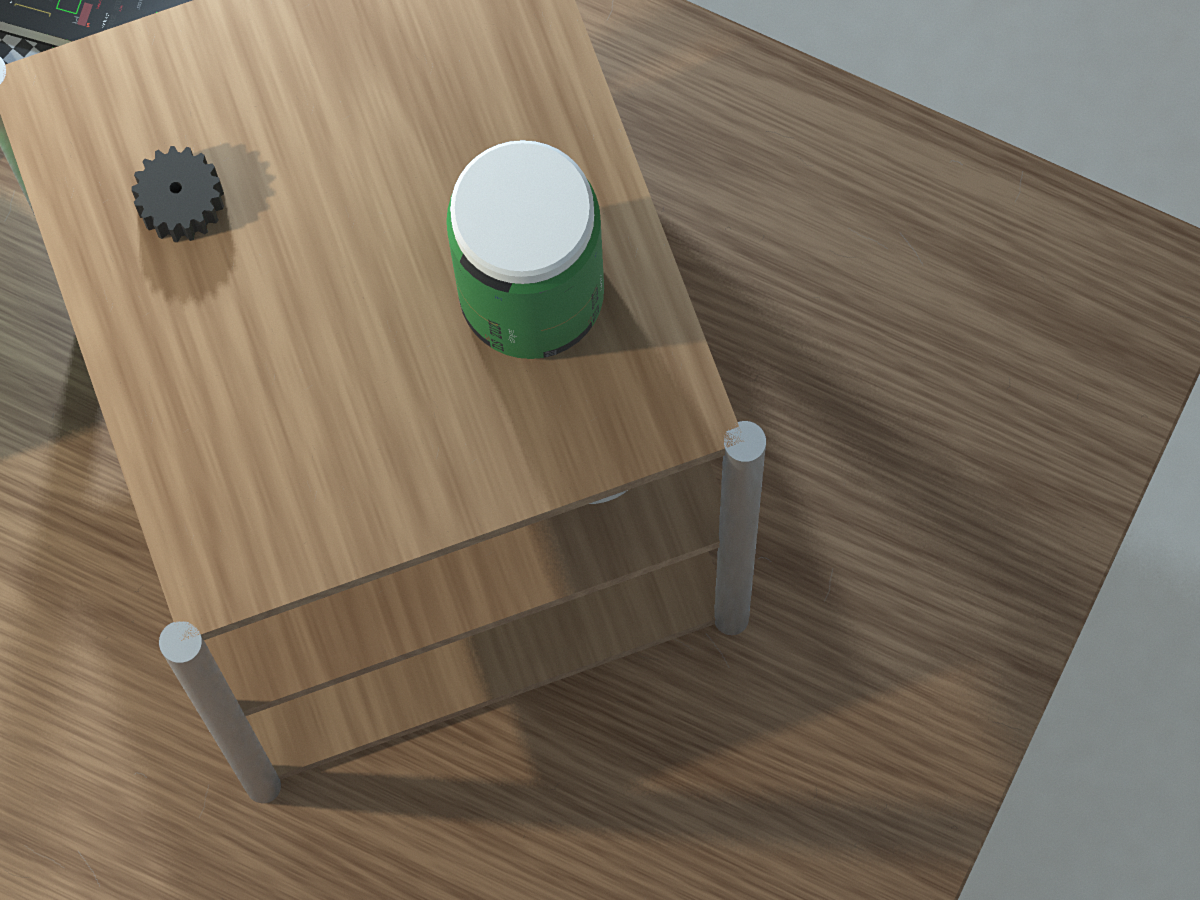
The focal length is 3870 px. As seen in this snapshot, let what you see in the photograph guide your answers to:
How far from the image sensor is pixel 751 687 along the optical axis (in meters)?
2.294

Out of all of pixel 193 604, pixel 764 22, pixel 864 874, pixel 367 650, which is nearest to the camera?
pixel 193 604

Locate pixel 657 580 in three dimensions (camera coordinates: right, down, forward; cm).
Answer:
(3.4, 7.7, 229.8)

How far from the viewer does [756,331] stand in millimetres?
2351

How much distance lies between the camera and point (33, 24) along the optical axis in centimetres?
238.5

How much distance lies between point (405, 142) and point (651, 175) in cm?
44.0

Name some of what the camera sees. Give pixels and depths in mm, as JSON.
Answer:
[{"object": "jar", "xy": [526, 249], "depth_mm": 1801}]

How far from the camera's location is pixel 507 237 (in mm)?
1802

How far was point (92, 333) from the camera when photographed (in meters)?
1.934

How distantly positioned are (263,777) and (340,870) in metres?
0.091

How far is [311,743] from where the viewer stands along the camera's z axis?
2.276 meters

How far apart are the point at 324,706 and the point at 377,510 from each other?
0.396 m

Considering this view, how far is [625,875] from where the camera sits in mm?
2267

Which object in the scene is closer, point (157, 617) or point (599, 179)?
point (599, 179)

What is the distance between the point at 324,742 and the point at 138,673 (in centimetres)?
12.2

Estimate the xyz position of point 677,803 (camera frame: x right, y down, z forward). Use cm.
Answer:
(4.6, 20.8, 227.7)

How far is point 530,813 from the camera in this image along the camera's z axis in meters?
2.277

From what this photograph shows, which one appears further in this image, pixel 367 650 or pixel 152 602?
pixel 152 602
